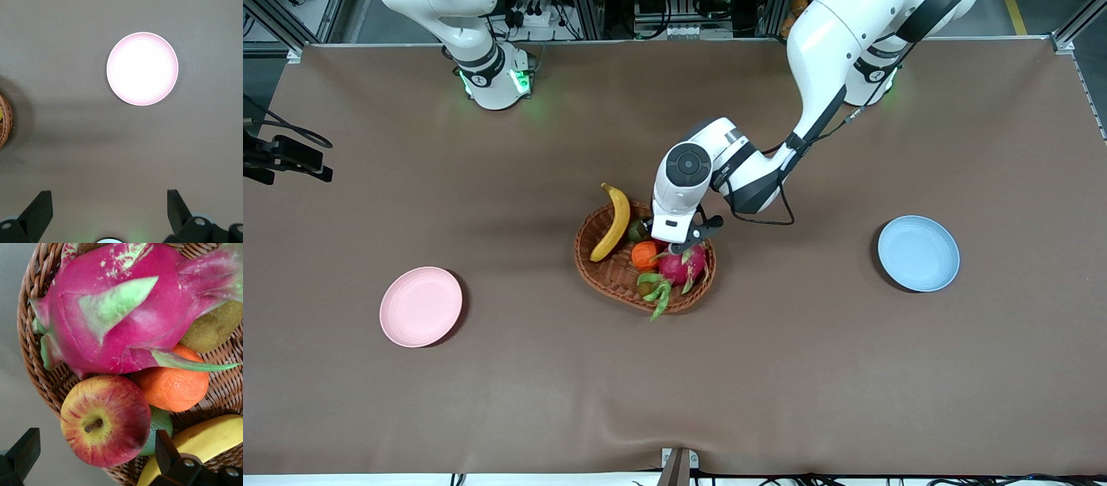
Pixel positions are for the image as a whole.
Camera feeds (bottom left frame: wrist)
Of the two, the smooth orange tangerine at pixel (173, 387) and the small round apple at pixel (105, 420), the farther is the smooth orange tangerine.
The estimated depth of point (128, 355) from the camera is 129 mm.
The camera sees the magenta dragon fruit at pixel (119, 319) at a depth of 102 mm.
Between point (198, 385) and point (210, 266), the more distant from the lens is point (198, 385).
